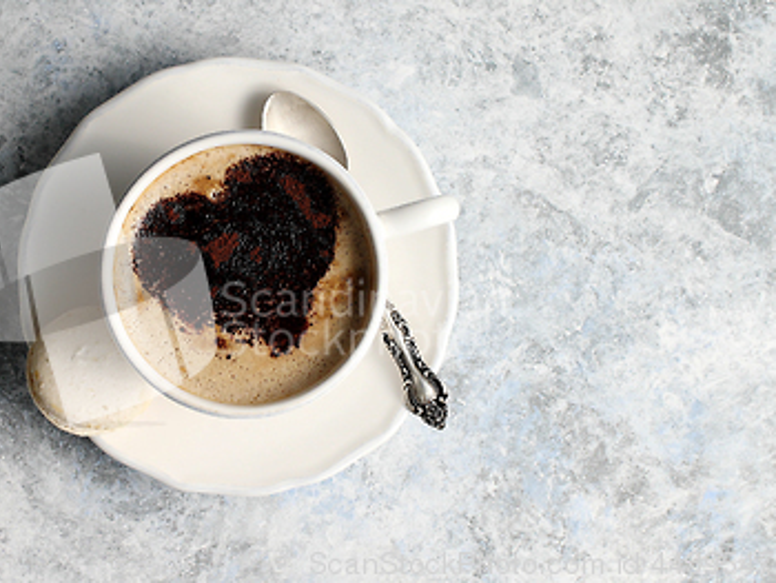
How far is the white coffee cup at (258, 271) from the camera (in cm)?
64.4
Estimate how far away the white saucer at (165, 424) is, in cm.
68.9
